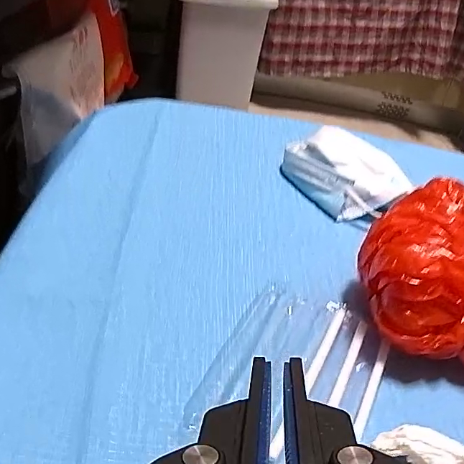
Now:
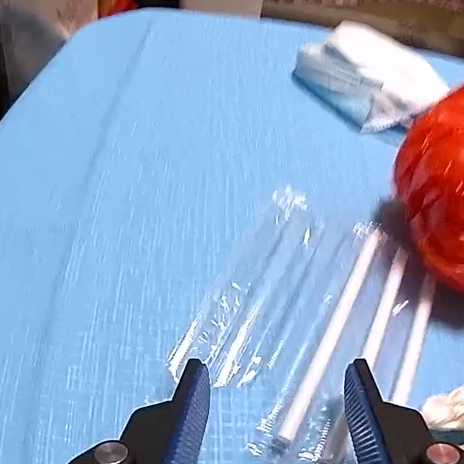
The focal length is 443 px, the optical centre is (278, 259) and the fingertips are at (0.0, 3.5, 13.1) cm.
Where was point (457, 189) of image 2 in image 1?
[402, 278]
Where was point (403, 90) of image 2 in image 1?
[371, 186]
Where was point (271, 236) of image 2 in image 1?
[262, 311]
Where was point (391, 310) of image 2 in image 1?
[353, 368]
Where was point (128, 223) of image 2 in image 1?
[150, 297]
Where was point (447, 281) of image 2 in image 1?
[398, 346]
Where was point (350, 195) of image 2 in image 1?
[325, 275]
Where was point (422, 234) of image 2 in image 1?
[377, 310]
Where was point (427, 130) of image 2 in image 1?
[381, 231]
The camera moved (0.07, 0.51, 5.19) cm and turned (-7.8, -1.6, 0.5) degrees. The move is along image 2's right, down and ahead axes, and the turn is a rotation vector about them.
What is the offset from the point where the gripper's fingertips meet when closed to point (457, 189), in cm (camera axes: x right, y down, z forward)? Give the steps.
Same point in image 1: (402, 278)
Lens distortion: too large to triangulate
Depth ≈ 13.9 cm
Right of the camera ≈ 6.0 cm
Down from the camera ≈ -2.3 cm
From the fingertips = (right, down, depth) - fingertips = (6.0, -2.3, 13.9) - (0.0, 3.5, 13.1) = (6.0, -5.8, 0.8) cm
Between the fingers? no
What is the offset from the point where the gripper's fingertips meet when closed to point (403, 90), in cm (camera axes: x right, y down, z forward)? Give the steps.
Same point in image 1: (371, 186)
Lens distortion: too large to triangulate
Depth ≈ 23.0 cm
Right of the camera ≈ 7.0 cm
Down from the camera ≈ -9.5 cm
From the fingertips = (right, down, depth) - fingertips = (7.0, -9.5, 23.0) - (0.0, 3.5, 13.1) = (7.0, -13.0, 9.9) cm
Between the fingers? no
